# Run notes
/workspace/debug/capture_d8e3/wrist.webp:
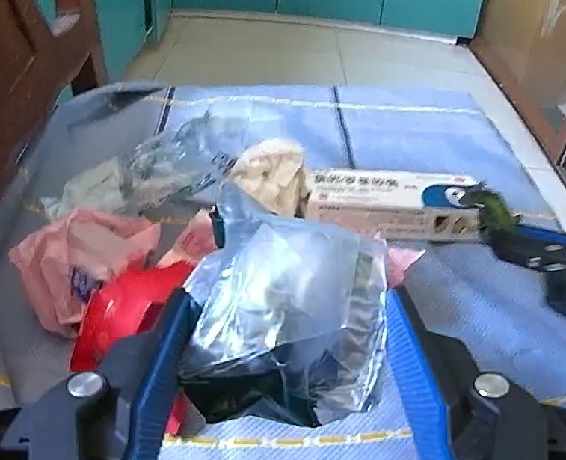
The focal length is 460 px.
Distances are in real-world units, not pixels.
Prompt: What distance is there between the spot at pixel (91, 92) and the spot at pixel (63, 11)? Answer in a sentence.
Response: A straight line from the spot at pixel (91, 92) to the spot at pixel (63, 11) would be 8.0cm long.

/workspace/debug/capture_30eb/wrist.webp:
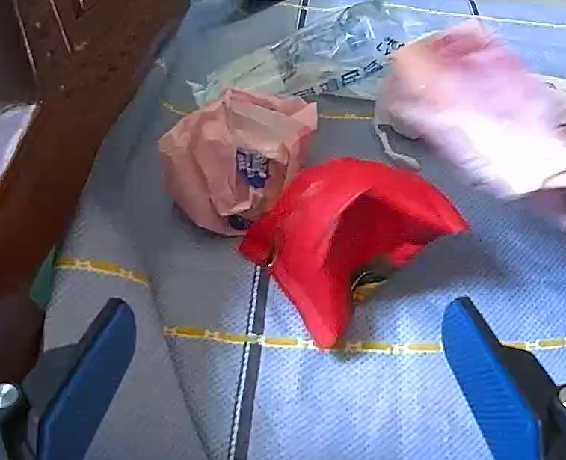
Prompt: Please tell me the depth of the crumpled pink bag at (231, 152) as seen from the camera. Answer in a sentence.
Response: The range from the camera to the crumpled pink bag at (231, 152) is 20.4cm.

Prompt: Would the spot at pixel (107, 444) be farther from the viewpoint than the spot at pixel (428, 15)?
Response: Nope.

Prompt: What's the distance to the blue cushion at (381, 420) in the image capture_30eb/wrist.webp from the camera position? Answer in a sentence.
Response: From where the picture was taken, the blue cushion at (381, 420) in the image capture_30eb/wrist.webp is about 16.8cm away.

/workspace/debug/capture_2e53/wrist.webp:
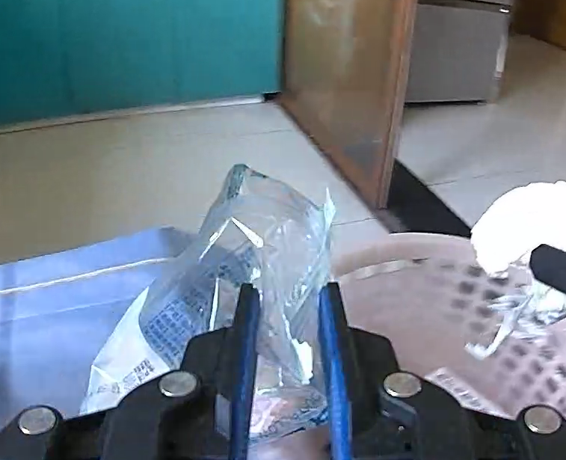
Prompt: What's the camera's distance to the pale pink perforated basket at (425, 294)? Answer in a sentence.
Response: The depth at the pale pink perforated basket at (425, 294) is 36.3cm.

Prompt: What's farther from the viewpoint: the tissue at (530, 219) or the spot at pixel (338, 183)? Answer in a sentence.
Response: Depth comparison of the tissue at (530, 219) and the spot at pixel (338, 183): the farther is the spot at pixel (338, 183).

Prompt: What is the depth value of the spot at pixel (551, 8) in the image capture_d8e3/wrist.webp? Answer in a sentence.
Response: The distance from the camera to the spot at pixel (551, 8) in the image capture_d8e3/wrist.webp comes out to 113.7cm.

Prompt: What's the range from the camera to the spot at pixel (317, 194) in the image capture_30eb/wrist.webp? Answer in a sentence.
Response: As far as I can tell, the spot at pixel (317, 194) in the image capture_30eb/wrist.webp is 17.6cm from the camera.

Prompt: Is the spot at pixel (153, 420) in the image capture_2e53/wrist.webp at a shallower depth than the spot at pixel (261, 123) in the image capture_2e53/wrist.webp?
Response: Yep.

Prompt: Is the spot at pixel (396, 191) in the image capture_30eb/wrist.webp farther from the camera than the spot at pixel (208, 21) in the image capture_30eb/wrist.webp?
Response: Nope.

